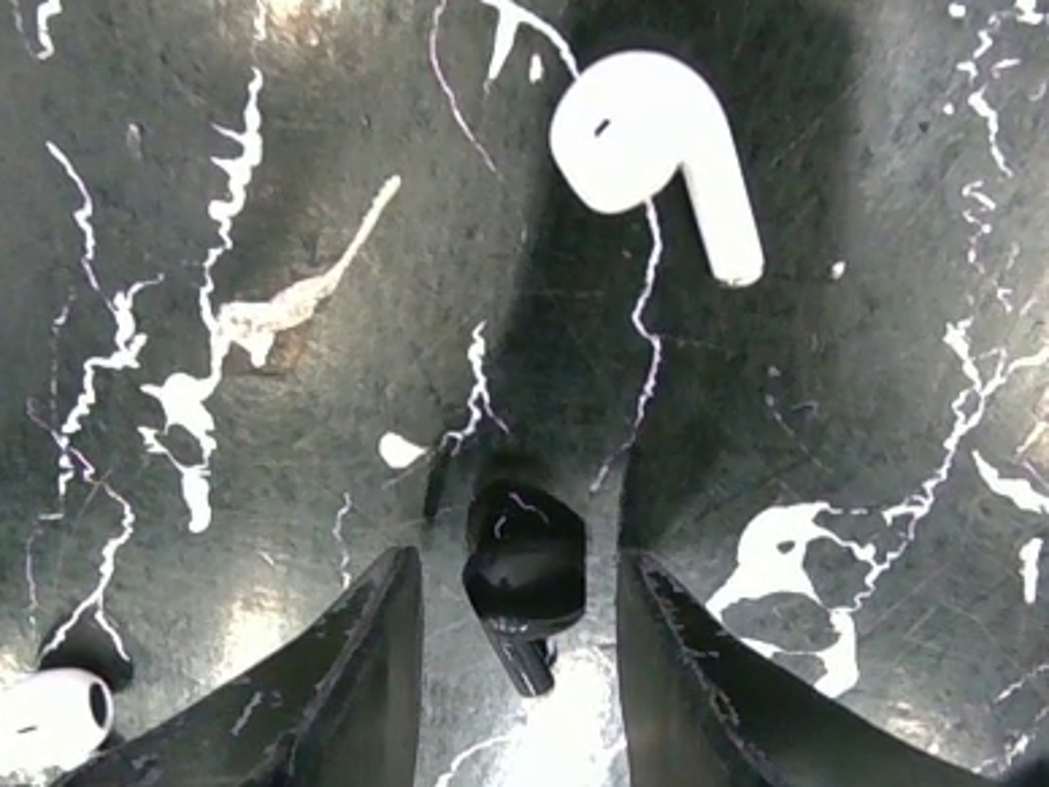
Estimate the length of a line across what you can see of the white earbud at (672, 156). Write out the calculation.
True size ≈ 2.5 cm
Edge pixels: (564, 94), (747, 199)
Apparent size = √((747 - 564)² + (199 - 94)²) = 211 px
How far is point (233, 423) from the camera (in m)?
0.151
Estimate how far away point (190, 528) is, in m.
0.161
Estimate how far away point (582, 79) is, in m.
0.116
